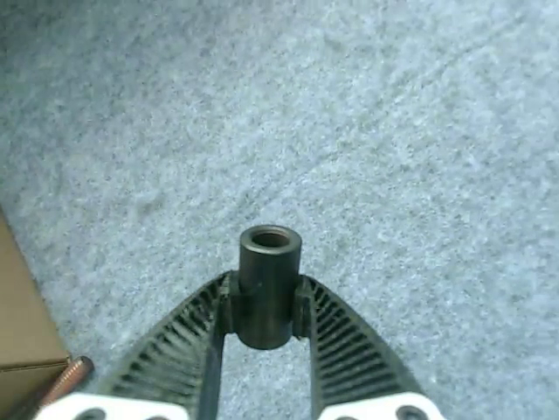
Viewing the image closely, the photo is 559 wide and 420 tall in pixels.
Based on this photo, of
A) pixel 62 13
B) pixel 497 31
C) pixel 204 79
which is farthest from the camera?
pixel 62 13

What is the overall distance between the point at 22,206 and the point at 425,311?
0.748 ft

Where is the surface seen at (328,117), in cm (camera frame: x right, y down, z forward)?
(1.9, -4.6, 19.4)

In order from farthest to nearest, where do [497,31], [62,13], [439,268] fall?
1. [62,13]
2. [497,31]
3. [439,268]

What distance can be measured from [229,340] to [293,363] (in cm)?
3.1

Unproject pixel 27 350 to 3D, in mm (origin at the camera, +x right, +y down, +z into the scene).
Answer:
(-119, 64, 179)

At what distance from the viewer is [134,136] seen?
223 millimetres

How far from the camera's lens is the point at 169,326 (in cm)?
9.7

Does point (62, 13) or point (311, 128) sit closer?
point (311, 128)

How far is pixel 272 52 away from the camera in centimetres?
21.4

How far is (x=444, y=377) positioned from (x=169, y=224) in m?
0.142

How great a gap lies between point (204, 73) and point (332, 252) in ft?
0.412

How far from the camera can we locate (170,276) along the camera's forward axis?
0.194 meters

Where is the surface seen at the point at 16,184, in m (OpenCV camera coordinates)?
(-0.165, -0.016, 0.238)

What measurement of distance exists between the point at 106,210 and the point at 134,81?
0.259 feet

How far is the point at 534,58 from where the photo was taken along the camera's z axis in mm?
176

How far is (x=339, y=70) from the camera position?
0.200m

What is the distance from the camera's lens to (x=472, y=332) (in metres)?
0.153

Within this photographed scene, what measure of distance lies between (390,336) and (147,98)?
182mm

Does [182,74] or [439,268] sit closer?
[439,268]

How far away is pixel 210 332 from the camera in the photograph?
0.098 metres

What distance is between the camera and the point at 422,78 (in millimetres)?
187
